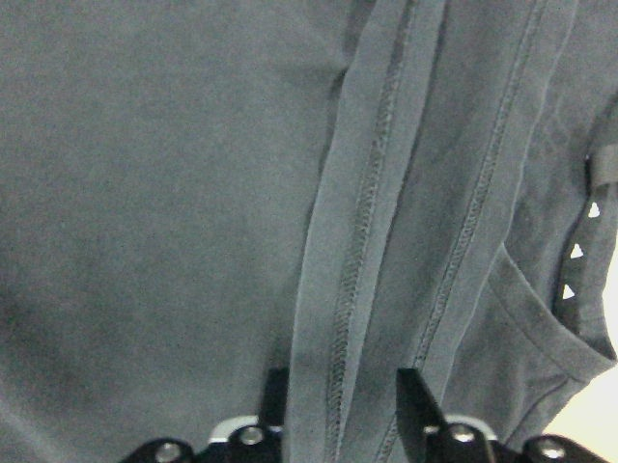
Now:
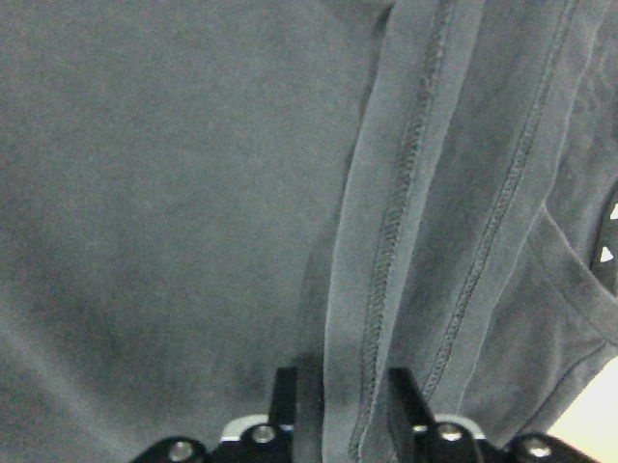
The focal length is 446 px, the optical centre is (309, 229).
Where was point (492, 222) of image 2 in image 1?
[451, 268]
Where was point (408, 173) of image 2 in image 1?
[364, 228]
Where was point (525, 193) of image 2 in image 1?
[483, 238]
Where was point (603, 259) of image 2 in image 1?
[565, 297]
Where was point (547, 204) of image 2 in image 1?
[507, 245]
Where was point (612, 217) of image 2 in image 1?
[572, 256]
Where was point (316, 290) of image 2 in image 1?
[278, 339]
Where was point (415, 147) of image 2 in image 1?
[369, 204]
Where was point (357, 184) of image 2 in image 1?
[316, 237]
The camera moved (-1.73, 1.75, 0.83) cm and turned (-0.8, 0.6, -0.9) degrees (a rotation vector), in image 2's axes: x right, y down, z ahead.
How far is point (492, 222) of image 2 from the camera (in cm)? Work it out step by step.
In image 1: (451, 268)
Lens distortion: small
Corrected for the turn = (451, 268) rotated by (0.8, -0.6, 0.9) degrees = (445, 264)
Parallax in x = 445 - 492 = -47 px
Pixels from centre = 445 - 309 = 136 px
Depth = (focal length · move right - pixels from centre · move ahead) / parallax = (446 · (-1.73) - 136 · 0.83) / (-47) = (-771.58 - 112.88) / (-47) = -884.46 / (-47) = 18.8 cm
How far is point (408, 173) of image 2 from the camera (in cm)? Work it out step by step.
In image 1: (364, 228)
Lens distortion: small
Corrected for the turn = (364, 228) rotated by (0.8, -0.6, 0.9) degrees = (359, 223)
Parallax in y = 223 - 173 = 50 px
Pixels from centre = 223 - 229 = -6 px
Depth = (focal length · move down - pixels from centre · move ahead) / parallax = (446 · 1.75 - (-6) · 0.83) / 50 = (780.5 - (-4.98)) / 50 = 785.48 / 50 = 15.7 cm
